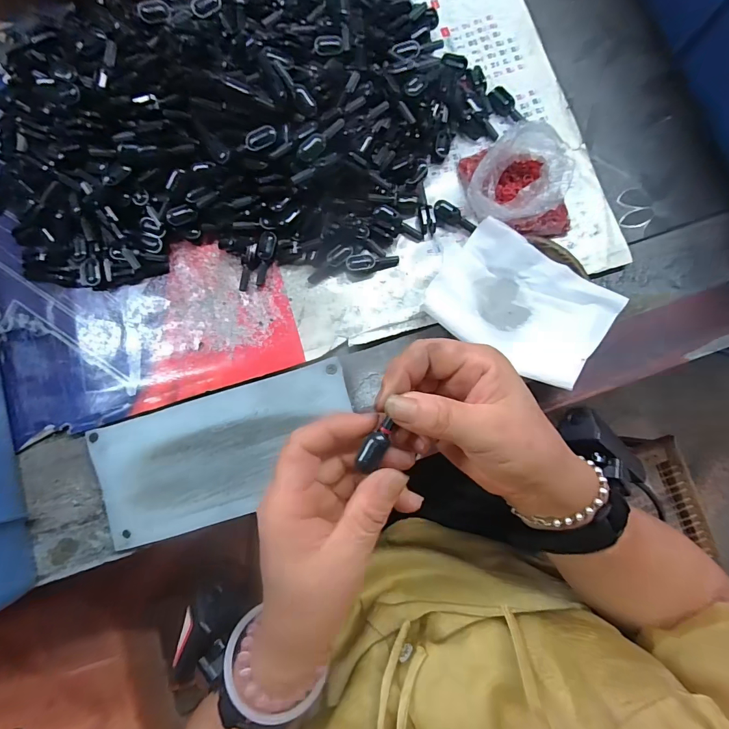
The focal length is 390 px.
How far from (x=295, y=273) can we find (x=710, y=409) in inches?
42.91

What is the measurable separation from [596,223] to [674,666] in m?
0.310

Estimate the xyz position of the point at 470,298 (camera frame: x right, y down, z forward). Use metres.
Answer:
(0.083, -0.052, 0.306)

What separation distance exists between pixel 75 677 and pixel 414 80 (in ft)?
2.317

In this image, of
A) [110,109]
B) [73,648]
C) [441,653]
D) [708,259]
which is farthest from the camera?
[73,648]

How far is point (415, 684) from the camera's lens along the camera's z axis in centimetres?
24.0

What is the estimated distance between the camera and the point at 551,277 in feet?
0.986

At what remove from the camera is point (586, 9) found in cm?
34.8

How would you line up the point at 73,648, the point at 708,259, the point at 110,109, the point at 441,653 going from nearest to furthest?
the point at 441,653, the point at 110,109, the point at 708,259, the point at 73,648

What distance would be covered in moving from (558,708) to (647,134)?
1.401ft

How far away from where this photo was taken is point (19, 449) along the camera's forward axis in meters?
0.300

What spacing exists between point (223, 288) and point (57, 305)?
5.35 inches

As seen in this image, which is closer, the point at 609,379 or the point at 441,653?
the point at 441,653

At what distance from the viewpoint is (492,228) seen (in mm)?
296

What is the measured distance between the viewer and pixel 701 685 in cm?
21.9

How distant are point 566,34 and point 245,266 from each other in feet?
1.145

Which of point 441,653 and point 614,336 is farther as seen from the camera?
point 614,336

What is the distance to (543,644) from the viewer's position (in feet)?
0.773

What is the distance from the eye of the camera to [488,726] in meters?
0.218

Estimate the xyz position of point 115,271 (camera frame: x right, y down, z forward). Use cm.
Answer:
(-20.0, -7.5, 31.4)

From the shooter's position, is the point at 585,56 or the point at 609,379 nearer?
the point at 609,379

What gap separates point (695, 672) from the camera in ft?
0.744

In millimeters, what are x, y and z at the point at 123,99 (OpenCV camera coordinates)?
(-173, -190, 280)
